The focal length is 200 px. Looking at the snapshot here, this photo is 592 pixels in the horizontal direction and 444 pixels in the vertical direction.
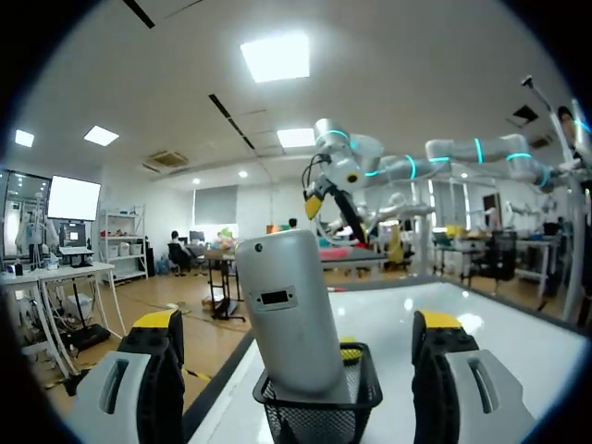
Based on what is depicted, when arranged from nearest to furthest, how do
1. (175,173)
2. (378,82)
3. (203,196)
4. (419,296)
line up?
1. (419,296)
2. (378,82)
3. (175,173)
4. (203,196)

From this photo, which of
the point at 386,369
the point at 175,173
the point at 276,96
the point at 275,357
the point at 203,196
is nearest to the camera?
the point at 275,357

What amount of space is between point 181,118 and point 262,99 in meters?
1.21

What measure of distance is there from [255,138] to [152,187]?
3205 mm

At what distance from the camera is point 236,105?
2.11 metres

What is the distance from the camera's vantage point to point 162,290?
2.69 m

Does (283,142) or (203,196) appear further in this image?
(203,196)

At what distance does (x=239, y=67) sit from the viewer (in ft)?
4.71

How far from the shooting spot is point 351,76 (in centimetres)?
163.8

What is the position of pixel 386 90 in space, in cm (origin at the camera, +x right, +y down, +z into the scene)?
(104.9, -170.2, 179.3)

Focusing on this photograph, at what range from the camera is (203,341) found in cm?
143.7

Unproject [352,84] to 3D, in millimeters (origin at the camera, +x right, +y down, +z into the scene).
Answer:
(613, -1693, 1786)

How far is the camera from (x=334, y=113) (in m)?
2.44

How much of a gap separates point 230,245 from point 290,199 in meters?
2.92

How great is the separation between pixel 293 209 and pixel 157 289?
354.8 cm

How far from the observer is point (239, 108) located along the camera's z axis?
2.18 metres

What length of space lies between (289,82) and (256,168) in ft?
9.01

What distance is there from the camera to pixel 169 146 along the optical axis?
277.3 cm

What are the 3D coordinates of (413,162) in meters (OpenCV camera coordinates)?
(0.403, -0.237, 0.586)

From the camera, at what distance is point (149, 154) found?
2.85 m

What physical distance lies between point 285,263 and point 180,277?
4.86m

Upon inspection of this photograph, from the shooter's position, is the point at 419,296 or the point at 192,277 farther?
the point at 192,277
